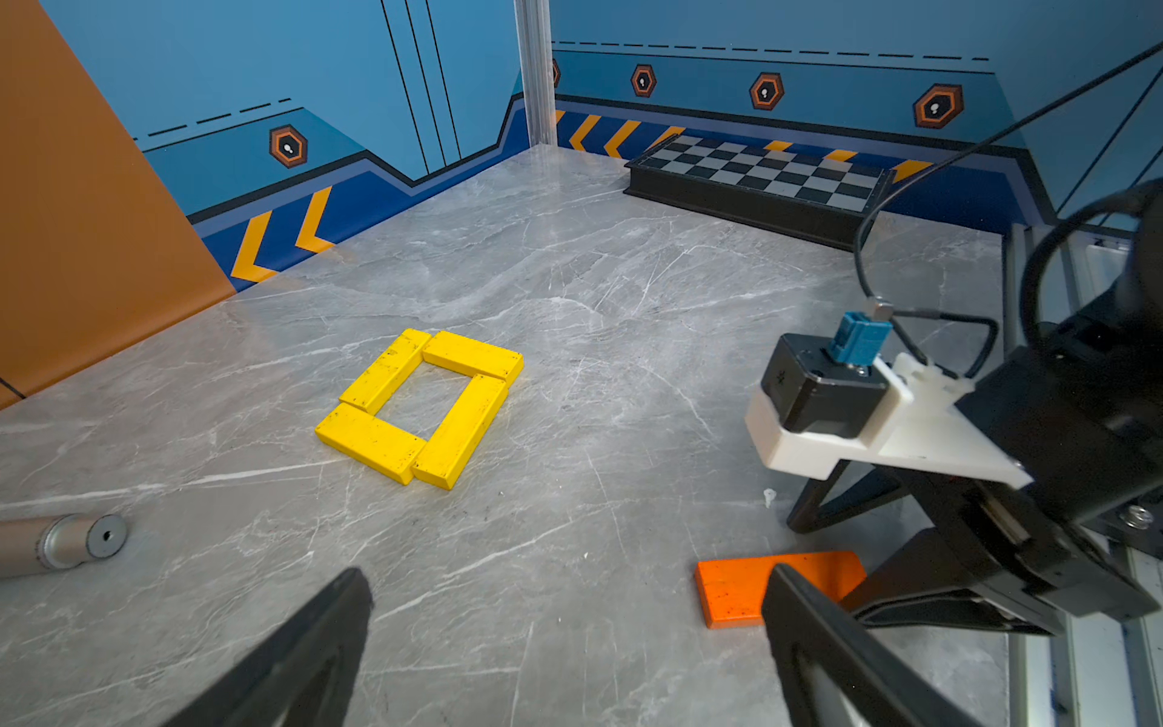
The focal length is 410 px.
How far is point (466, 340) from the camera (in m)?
0.378
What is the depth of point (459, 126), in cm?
69.4
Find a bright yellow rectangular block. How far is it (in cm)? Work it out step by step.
Pixel: (442, 460)
Edge pixels: (429, 482), (492, 376)
Size in the image = sqrt((492 - 429)**2 + (482 - 376)**2) = 123 px
True size ~ 9.2 cm
Depth = focal length * true size / size in the image = 410 * 9.2 / 123 = 30.7 cm
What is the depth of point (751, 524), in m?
0.261
